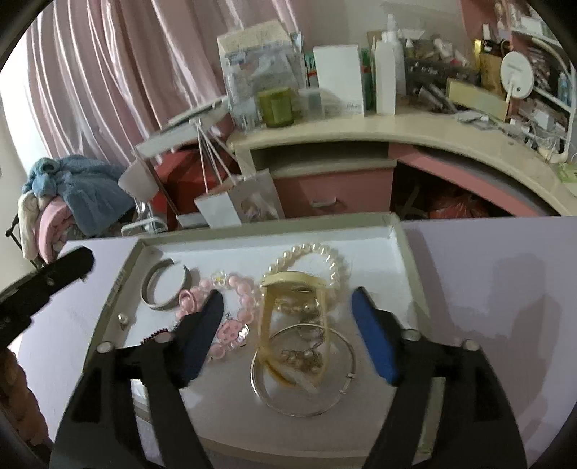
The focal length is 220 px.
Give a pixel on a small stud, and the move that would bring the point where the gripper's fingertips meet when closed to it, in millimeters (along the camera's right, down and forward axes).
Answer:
(123, 318), offset (-182, 55, 53)

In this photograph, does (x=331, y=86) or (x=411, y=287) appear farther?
(x=331, y=86)

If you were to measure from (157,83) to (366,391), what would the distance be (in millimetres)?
1039

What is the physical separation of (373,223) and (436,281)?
0.078 meters

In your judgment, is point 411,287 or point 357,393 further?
point 411,287

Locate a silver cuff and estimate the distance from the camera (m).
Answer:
(164,285), 0.213 m

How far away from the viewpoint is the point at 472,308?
0.422ft

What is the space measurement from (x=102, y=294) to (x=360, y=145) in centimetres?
62.7

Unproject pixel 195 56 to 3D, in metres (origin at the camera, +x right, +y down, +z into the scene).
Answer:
(-0.328, -0.631, 0.545)

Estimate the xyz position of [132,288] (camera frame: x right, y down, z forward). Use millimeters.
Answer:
(-185, 64, 211)

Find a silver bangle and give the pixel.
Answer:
(307,372)

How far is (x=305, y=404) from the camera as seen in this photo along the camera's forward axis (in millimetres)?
116

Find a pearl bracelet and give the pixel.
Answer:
(309, 249)

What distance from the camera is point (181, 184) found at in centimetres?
54.5

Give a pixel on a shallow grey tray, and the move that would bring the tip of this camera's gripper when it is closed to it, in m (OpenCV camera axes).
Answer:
[408, 260], offset (0.093, -0.017, 0.027)

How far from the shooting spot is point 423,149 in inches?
16.06

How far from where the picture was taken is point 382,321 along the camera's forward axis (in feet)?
0.264

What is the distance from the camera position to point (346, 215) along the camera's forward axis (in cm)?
19.3

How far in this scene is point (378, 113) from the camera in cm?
47.8

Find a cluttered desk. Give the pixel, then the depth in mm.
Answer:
[361, 134], 415 mm

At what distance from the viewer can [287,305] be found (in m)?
0.165

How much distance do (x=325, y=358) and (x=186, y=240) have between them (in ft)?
0.620

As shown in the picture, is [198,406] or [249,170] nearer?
[198,406]
